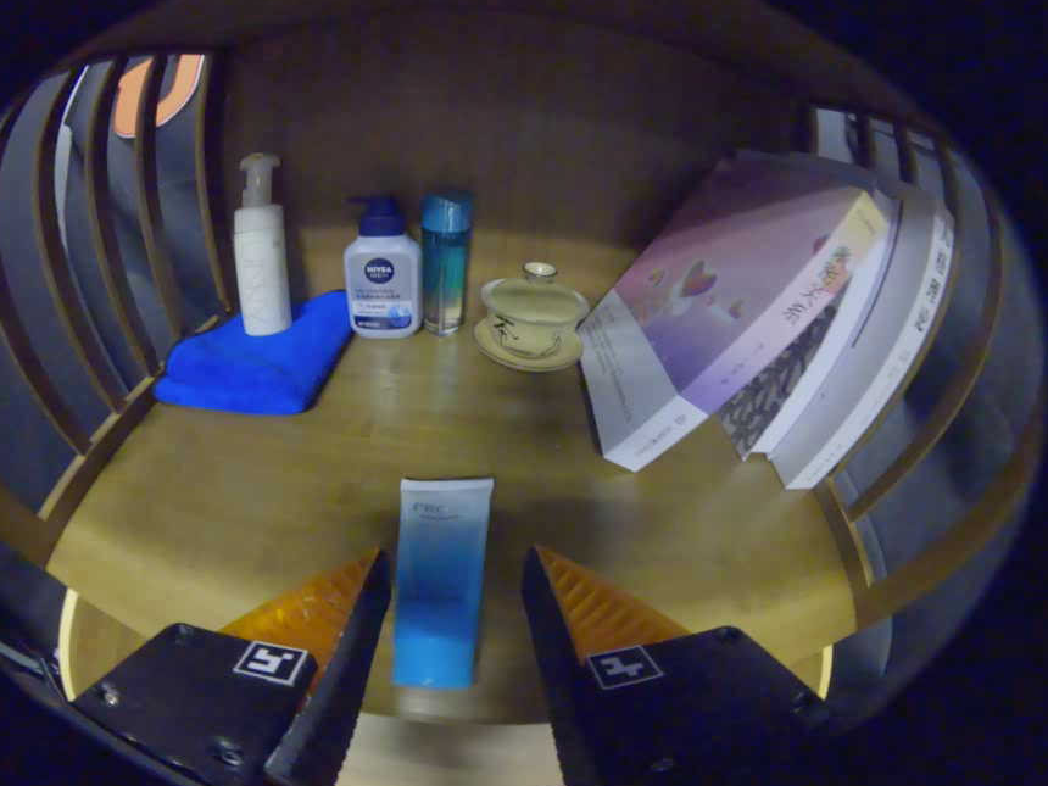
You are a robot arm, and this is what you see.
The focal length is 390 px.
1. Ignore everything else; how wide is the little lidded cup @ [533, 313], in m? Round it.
0.07 m.
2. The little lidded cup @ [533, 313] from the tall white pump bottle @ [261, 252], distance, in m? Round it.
0.22 m.
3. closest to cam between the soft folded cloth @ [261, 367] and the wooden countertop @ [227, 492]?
The wooden countertop.
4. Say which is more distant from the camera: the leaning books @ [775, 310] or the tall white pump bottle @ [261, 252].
The tall white pump bottle.
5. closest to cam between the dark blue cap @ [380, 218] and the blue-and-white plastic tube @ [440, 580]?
The blue-and-white plastic tube.
